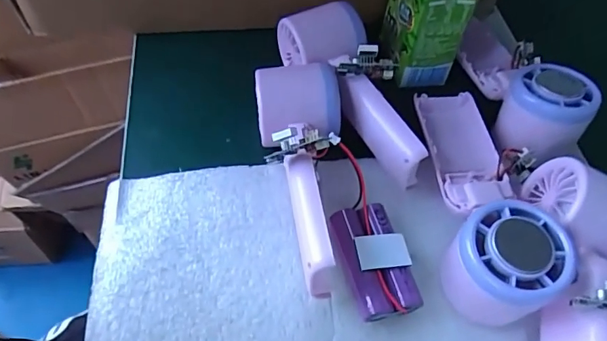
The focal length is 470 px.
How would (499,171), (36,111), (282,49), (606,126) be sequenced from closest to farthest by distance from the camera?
(499,171), (282,49), (606,126), (36,111)

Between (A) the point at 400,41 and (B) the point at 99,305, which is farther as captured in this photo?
(A) the point at 400,41

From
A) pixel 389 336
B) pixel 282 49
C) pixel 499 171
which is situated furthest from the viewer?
pixel 282 49

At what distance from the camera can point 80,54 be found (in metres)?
0.772

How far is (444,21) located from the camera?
0.340m

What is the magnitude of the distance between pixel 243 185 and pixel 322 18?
141 mm

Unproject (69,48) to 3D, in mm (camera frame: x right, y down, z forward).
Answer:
(-382, -200, 763)

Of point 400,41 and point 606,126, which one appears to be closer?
point 400,41

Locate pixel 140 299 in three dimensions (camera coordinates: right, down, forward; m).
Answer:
(-0.095, 0.075, 0.272)

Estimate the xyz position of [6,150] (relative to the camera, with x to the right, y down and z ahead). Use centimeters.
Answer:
(-44.0, -3.0, 69.1)

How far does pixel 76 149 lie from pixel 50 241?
1.128 ft

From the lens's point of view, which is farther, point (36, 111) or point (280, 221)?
point (36, 111)

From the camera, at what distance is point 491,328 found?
10.49 inches

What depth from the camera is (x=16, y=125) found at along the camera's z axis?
2.197 feet

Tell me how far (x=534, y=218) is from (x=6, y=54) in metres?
0.868

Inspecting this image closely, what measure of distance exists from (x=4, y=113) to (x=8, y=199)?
0.717 feet

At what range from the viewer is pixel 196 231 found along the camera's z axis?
0.975 ft

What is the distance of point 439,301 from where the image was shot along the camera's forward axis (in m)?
0.272

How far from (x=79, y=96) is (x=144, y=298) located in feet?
1.555

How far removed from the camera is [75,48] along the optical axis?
0.763 meters

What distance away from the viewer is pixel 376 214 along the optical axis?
0.289 meters

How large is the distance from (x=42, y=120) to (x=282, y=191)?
1.692 feet

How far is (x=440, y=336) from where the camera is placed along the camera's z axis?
265 millimetres
